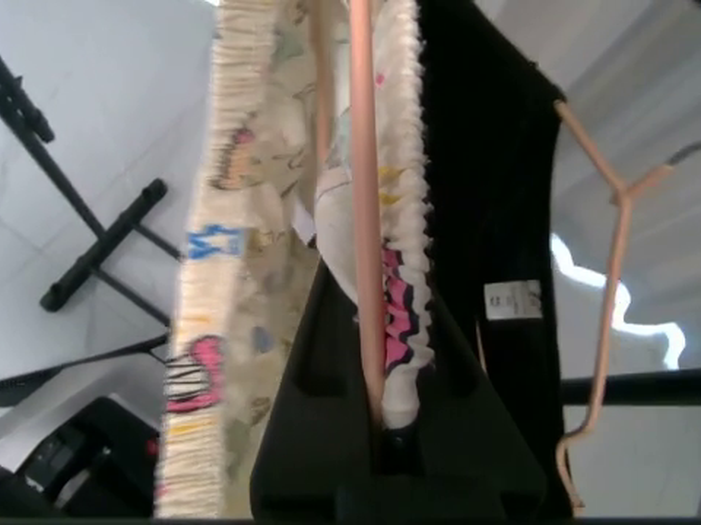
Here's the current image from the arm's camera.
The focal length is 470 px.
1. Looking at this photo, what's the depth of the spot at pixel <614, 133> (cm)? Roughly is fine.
roughly 99 cm
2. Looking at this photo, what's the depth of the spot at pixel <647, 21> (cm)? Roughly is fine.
roughly 79 cm
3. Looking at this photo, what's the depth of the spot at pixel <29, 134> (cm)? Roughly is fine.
roughly 68 cm
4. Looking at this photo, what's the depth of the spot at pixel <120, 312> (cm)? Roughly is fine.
roughly 109 cm
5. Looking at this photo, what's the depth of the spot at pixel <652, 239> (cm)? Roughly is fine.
roughly 119 cm
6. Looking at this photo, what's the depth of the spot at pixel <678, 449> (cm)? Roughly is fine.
roughly 132 cm
